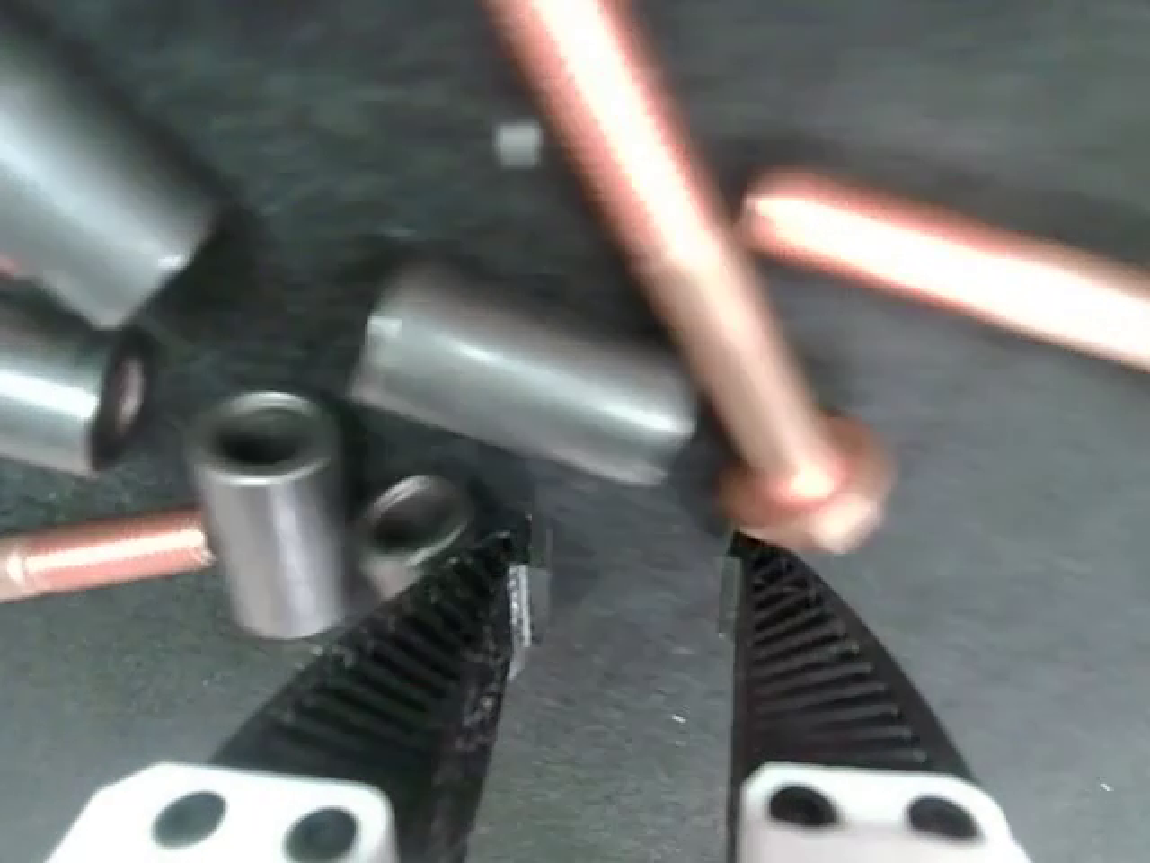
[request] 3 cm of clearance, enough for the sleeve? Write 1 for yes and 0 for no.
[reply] 1
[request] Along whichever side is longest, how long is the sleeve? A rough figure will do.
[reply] Best guess, 4 cm.
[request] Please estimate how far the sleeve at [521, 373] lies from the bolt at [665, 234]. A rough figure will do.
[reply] Best guess: 2 cm.
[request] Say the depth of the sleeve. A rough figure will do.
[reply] 9 cm, roughly.
